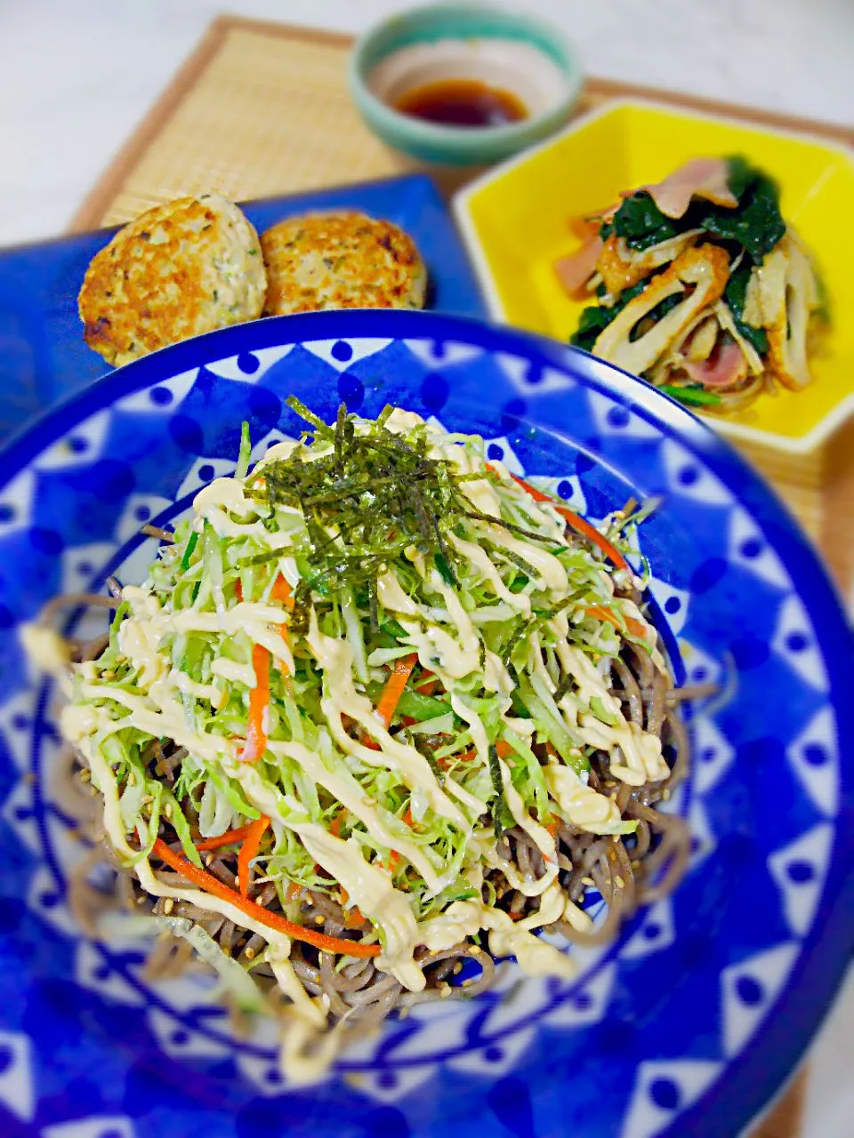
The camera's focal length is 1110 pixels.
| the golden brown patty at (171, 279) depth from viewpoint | 372 millimeters |
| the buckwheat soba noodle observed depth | 279 millimeters |
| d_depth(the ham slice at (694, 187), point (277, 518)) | 98 millimeters |
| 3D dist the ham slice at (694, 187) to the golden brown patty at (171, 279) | 186 millimeters |
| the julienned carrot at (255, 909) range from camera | 287 millimeters |
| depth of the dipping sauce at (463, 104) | 540 millimeters |
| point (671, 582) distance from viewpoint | 318 millimeters |
